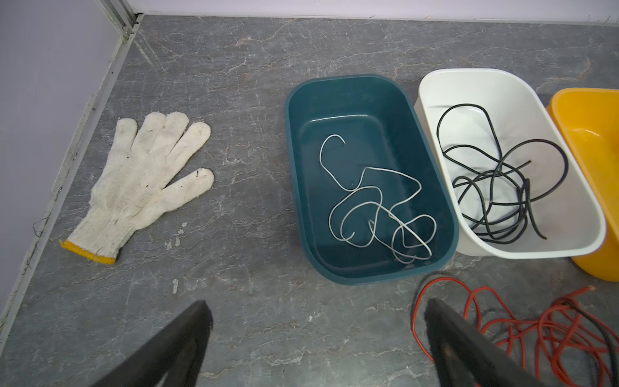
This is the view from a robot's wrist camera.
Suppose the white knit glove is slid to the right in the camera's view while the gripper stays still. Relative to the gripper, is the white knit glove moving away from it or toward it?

toward it

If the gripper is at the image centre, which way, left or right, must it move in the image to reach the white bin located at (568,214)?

right

